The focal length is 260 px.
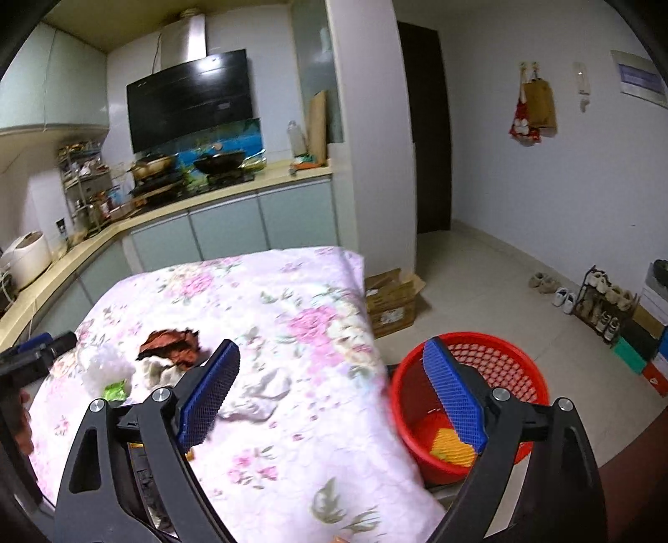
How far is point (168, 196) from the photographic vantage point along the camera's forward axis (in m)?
1.180

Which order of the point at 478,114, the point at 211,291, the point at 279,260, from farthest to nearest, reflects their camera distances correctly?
1. the point at 478,114
2. the point at 279,260
3. the point at 211,291

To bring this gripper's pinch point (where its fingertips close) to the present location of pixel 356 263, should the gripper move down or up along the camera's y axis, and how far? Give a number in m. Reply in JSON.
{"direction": "up", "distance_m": 0.061}

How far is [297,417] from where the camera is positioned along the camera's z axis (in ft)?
0.762

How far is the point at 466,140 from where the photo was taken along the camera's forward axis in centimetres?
181.1

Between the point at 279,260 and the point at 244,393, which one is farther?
the point at 279,260

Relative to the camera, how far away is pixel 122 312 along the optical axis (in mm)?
425

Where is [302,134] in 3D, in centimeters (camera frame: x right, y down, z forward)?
(-19.3, -93.1, 153.2)

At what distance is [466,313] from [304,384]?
51.05 inches

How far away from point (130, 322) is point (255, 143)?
150.3 centimetres

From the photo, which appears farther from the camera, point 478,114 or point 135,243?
point 478,114

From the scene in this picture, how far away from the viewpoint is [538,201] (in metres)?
1.354

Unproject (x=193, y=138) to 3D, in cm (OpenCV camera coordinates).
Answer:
(-93.1, -90.7, 136.7)

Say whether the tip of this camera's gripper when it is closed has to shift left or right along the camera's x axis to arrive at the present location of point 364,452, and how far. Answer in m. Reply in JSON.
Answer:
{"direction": "right", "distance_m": 0.029}

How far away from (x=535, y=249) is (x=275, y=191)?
187.3 centimetres

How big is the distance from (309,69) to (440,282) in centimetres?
157.6

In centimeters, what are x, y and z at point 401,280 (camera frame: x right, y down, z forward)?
(35.8, 3.3, 129.3)

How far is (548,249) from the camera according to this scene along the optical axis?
1380 mm

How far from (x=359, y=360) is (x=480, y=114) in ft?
7.289

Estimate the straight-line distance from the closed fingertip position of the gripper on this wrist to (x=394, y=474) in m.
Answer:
0.155

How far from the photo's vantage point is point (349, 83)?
82.5 cm

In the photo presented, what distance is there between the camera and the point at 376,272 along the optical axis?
1277mm

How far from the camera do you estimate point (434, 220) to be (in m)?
2.312

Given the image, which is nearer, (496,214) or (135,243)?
(135,243)

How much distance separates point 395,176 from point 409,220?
234mm

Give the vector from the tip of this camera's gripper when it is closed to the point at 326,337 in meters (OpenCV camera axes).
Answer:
(-0.008, 0.047, 0.203)

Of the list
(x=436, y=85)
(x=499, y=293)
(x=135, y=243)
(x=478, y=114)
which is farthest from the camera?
(x=436, y=85)
